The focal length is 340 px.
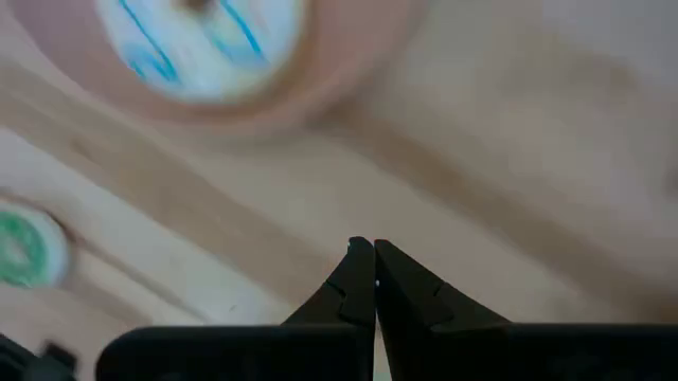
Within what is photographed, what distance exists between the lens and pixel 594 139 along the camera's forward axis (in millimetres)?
145

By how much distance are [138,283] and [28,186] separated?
0.085 m

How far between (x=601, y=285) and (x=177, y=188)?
21.4 centimetres

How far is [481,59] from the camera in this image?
14.5 cm

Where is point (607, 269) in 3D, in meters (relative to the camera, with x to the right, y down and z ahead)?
(0.122, 0.035, 0.156)

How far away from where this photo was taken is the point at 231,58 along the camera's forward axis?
0.125 meters

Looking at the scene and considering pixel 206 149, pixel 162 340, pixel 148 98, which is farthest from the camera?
pixel 206 149

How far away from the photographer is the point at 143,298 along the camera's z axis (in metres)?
0.205

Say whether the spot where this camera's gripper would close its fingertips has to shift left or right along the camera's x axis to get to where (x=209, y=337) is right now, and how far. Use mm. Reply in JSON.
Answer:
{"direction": "left", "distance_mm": 24}

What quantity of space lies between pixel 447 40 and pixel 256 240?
5.20 inches

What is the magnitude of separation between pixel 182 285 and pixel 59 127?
0.109m

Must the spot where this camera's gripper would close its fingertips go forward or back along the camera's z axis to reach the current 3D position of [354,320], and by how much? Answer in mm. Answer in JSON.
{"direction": "back", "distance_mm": 50}

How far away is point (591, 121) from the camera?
14.4 centimetres

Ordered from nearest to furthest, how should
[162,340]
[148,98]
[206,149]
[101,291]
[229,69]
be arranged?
[162,340]
[229,69]
[148,98]
[206,149]
[101,291]

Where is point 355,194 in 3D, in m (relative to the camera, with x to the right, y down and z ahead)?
(0.007, 0.001, 0.168)

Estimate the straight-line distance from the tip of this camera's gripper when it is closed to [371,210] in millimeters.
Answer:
60

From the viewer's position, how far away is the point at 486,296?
0.169m

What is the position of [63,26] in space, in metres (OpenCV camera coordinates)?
(-0.139, -0.083, 0.171)

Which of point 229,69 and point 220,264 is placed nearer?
point 229,69

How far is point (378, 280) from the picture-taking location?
8.7 cm

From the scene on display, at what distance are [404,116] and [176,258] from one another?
0.146m

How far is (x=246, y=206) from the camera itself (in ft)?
0.588

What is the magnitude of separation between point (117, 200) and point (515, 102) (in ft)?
0.686

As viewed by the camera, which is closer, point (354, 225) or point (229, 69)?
point (229, 69)

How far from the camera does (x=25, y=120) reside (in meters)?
0.189

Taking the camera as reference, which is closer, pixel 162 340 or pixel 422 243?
pixel 162 340

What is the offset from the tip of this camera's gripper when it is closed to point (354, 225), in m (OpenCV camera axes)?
(-0.004, -0.002, 0.063)
